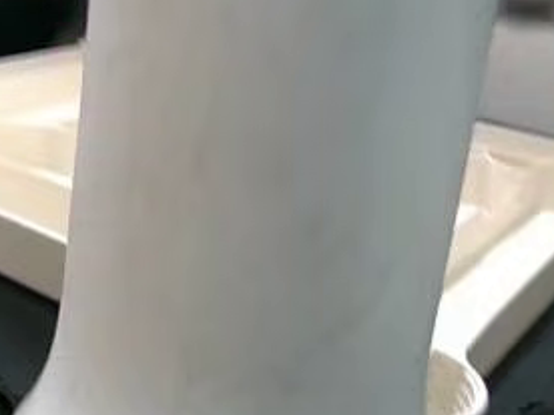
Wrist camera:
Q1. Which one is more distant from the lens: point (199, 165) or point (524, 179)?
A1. point (524, 179)

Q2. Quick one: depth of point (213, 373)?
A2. approx. 5.9 cm

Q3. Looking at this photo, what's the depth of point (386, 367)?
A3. approx. 6.5 cm

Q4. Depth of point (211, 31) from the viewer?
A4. approx. 5.2 cm

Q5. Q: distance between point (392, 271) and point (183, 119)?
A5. approx. 2.0 cm

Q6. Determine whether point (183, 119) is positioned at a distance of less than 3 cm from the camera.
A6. no

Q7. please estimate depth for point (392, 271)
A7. approx. 6.3 cm

